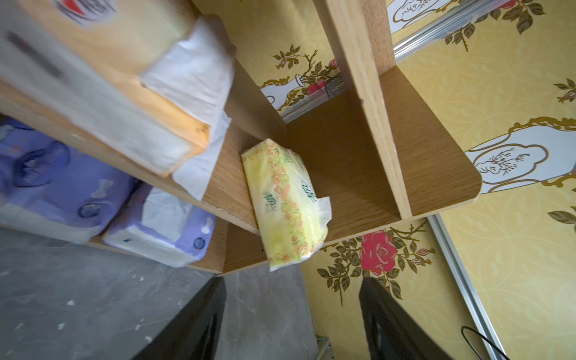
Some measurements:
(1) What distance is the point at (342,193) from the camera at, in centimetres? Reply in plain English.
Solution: Around 29.4cm.
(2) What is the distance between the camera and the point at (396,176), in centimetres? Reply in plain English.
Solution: Close to 16.6cm.
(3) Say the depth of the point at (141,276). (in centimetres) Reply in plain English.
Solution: The point at (141,276) sits about 25.9cm away.
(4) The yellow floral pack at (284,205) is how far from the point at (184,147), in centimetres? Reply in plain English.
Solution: It comes to 11.1cm.
